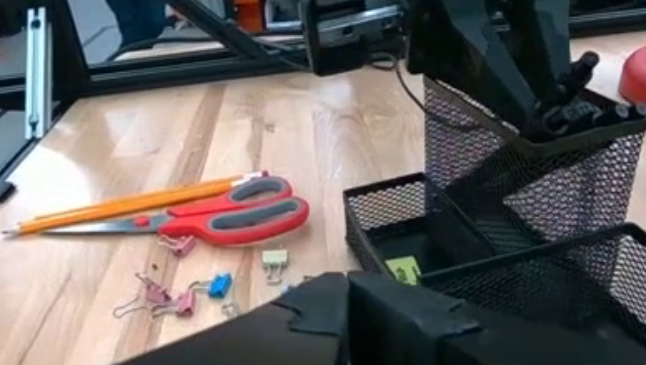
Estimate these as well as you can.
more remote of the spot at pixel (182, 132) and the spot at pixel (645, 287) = The spot at pixel (182, 132)
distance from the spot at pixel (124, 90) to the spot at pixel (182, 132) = 16.6 centimetres
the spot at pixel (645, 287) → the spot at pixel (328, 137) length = 28.0 centimetres
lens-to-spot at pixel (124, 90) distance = 62.8 centimetres
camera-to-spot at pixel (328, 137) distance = 47.1 centimetres
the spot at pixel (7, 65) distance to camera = 343.0 centimetres
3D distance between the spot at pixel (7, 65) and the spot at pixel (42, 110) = 347.0 centimetres
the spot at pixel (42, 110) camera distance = 54.3 centimetres
